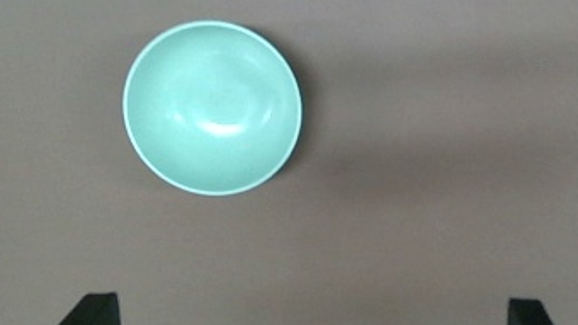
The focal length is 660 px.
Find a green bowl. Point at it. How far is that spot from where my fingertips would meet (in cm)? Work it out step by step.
Where the fingertips would meet: at (319, 312), depth ≈ 16.4 cm
Green bowl: at (213, 99), depth ≈ 54.0 cm
Ahead = object depth − fingertip depth = 54.0 − 16.4 = 37.6 cm
Right of the fingertips ≈ -11.2 cm
Down from the fingertips ≈ -3.8 cm
Total distance = √(ahead² + right² + down²) = √(37.6² + (-11.2)² + (-3.8)²) = 39.4 cm
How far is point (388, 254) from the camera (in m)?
0.57
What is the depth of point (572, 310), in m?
0.57
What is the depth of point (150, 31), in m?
0.54
